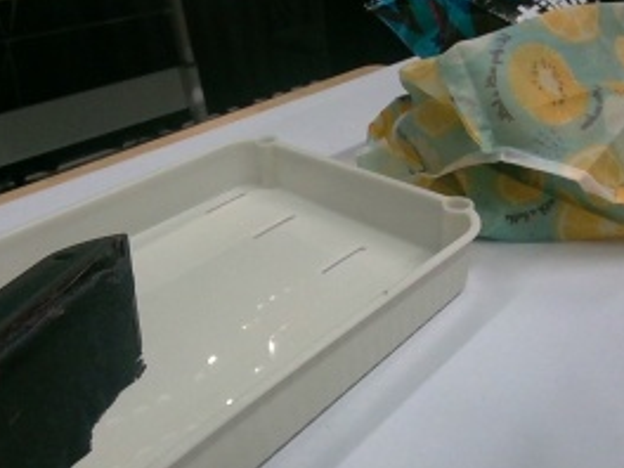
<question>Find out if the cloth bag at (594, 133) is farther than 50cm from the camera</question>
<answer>No.</answer>
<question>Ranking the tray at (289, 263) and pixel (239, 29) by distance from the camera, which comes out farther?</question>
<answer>Pixel (239, 29).</answer>
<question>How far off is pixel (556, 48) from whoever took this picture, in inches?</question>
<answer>10.3in.</answer>
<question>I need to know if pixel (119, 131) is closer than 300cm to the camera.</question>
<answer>Yes.</answer>
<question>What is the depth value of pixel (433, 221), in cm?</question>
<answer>28.2cm.</answer>
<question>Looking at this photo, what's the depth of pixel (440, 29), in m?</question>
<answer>0.358m.</answer>
